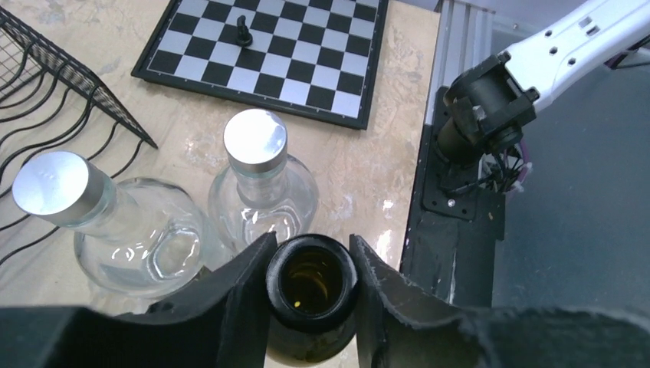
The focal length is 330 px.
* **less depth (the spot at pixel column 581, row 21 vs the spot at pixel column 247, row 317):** spot at pixel column 247, row 317
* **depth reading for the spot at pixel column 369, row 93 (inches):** 18.2
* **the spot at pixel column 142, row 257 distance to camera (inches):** 8.9
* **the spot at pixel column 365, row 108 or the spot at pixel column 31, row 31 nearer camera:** spot at pixel column 31, row 31
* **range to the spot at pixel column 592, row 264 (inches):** 16.6
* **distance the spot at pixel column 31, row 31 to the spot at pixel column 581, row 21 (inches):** 19.1
